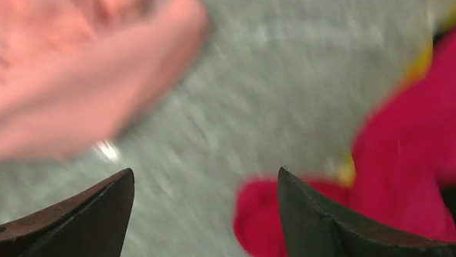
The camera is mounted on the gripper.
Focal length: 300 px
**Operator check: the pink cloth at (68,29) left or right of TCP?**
left

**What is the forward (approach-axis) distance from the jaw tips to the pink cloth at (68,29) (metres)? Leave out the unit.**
0.21

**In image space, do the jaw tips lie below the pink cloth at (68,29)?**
yes

